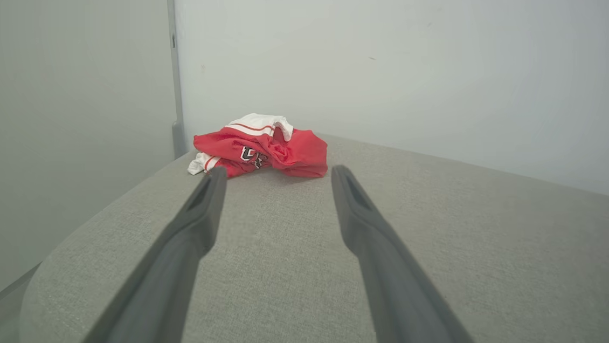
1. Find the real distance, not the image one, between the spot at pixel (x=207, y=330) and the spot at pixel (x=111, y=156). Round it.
About 65 cm apart.
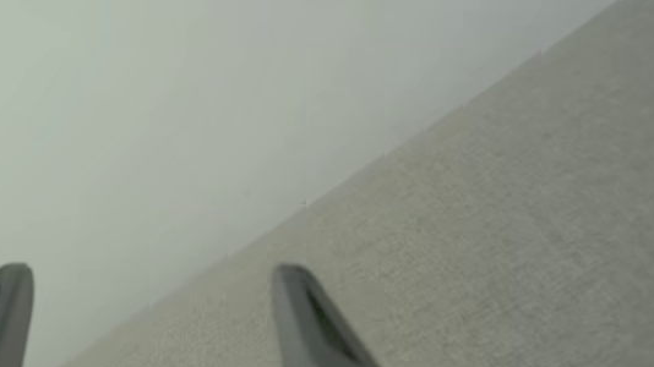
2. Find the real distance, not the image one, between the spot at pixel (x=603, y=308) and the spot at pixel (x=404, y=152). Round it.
About 20 cm apart.
